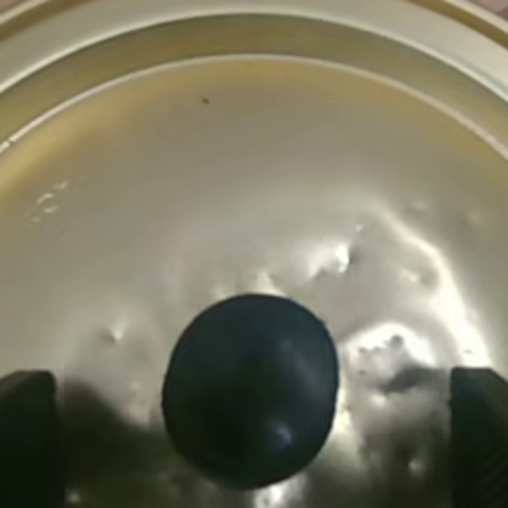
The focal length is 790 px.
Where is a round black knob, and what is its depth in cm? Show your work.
Location: (252, 377)
Edge pixels: (227, 484), (274, 298)
Span in the image = √((274 − 227)² + (484 − 298)²) = 192 px
Physical span ≈ 2.5 cm
Distance from the camera = focal length × physical span ÷ span in the image = 790 × 2.5 ÷ 192 = 10.3 cm
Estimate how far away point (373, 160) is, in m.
0.148
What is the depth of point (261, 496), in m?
0.123
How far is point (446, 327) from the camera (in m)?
0.137
